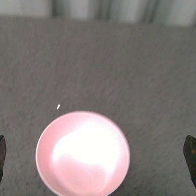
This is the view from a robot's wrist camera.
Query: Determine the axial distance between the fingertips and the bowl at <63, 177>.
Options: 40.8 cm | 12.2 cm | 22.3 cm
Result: 12.2 cm
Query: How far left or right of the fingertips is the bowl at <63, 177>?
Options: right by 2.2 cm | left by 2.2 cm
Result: left by 2.2 cm
